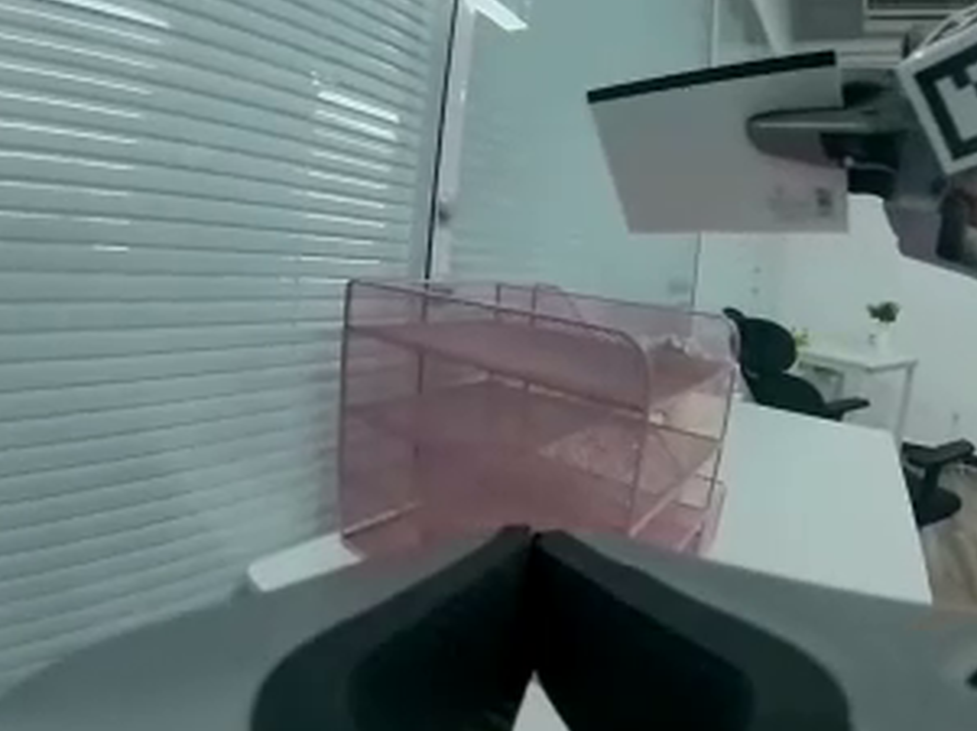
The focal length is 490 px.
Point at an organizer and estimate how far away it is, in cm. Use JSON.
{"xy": [494, 407], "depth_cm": 35.3}
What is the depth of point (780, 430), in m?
1.029
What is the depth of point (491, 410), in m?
0.355
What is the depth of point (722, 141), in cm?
32.0
